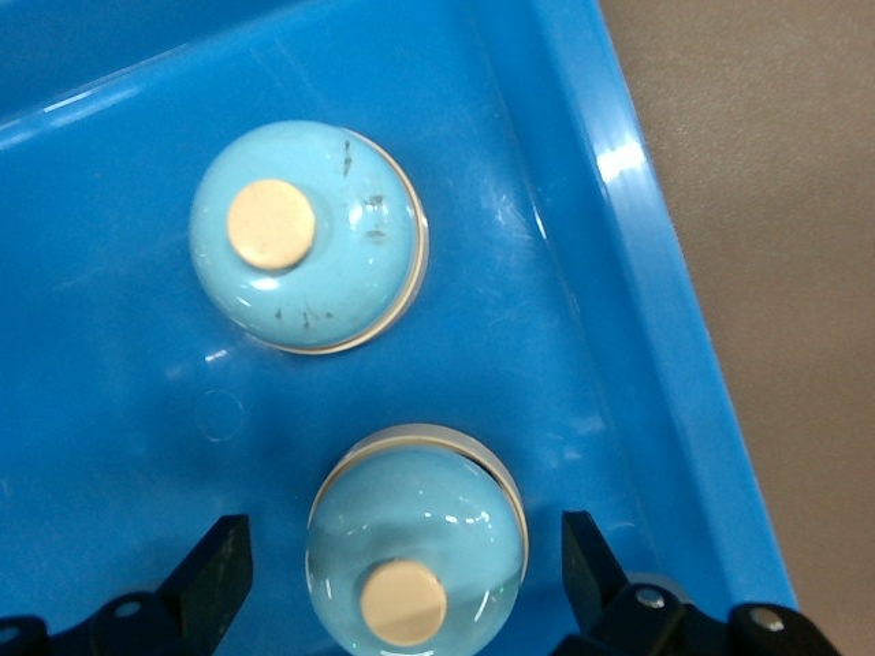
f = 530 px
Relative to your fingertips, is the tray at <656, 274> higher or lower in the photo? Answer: higher
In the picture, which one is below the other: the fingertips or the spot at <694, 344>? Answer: the fingertips
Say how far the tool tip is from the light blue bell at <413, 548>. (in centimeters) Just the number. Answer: 3.8
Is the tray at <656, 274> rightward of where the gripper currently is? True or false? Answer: true
